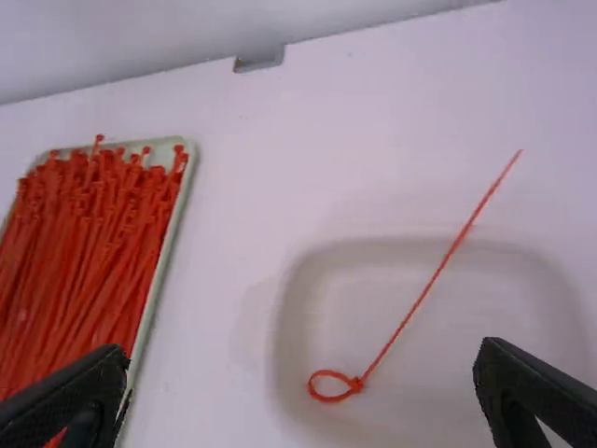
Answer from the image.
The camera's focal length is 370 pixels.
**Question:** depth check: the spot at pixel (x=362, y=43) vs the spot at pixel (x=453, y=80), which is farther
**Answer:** It's the spot at pixel (x=362, y=43).

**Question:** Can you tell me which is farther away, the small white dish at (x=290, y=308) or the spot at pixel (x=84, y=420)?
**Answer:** The small white dish at (x=290, y=308) is farther.

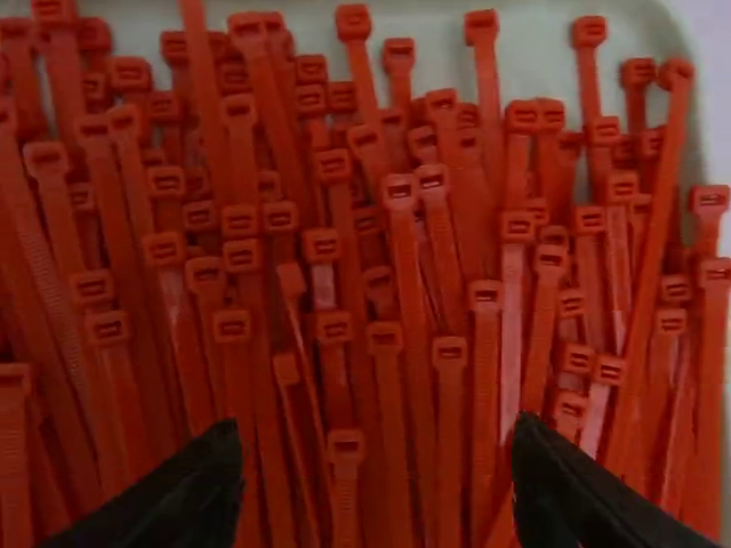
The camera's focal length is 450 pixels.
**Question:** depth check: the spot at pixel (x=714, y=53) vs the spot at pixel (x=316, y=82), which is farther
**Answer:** It's the spot at pixel (x=714, y=53).

